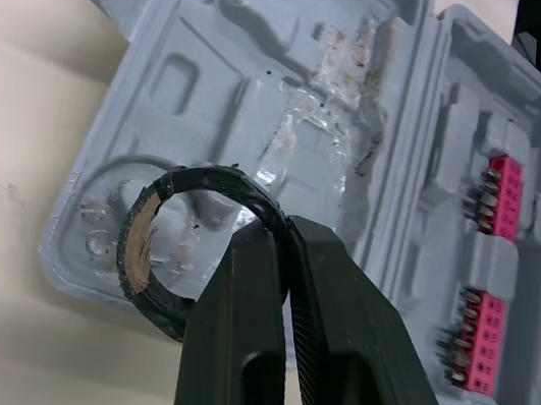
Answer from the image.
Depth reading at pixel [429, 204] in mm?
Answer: 204 mm
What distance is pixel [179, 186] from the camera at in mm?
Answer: 91 mm
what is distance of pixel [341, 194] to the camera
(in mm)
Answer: 184 mm
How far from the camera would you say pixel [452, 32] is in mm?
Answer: 221 mm
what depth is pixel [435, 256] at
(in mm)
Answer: 207 mm
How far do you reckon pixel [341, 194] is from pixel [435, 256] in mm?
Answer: 64 mm
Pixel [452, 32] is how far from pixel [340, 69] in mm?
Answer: 79 mm
